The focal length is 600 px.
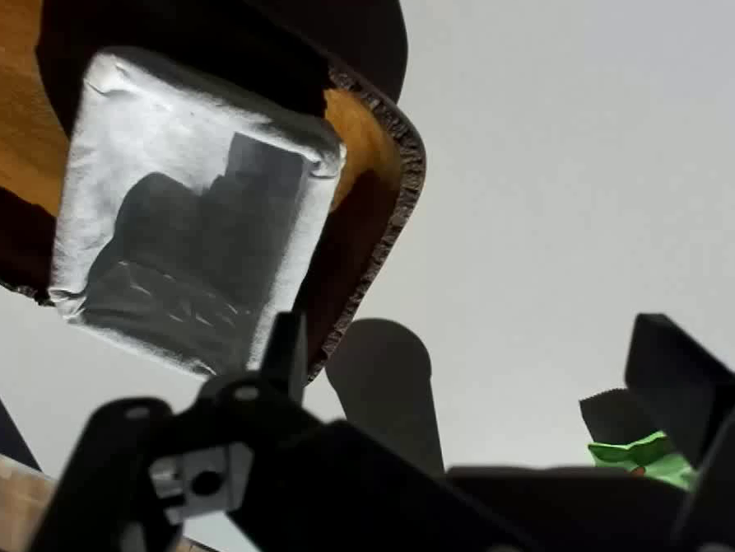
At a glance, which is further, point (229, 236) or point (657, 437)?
point (657, 437)

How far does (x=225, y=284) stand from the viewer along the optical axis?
0.44m

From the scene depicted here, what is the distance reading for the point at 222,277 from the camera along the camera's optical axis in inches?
17.33

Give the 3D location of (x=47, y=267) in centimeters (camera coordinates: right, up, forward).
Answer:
(-24.2, 0.7, 44.9)

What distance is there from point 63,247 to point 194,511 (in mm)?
304

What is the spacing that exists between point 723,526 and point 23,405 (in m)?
0.63

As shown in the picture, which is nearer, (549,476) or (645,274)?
(549,476)

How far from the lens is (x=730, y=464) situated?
0.295 ft

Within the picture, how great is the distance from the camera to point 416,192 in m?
0.37

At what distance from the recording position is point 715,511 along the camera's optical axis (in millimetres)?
78

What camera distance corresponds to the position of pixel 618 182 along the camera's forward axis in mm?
412

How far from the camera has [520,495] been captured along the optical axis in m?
0.09

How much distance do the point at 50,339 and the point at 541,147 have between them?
44.4 cm

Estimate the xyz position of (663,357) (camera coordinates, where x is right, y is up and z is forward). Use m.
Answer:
(0.070, -0.019, 0.144)

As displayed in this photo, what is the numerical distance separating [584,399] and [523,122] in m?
0.23

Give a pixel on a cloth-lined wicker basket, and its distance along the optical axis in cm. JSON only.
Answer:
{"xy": [195, 214], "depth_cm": 42.6}

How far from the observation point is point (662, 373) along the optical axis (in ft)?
0.48

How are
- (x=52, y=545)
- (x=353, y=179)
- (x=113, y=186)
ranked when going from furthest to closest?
(x=353, y=179)
(x=113, y=186)
(x=52, y=545)
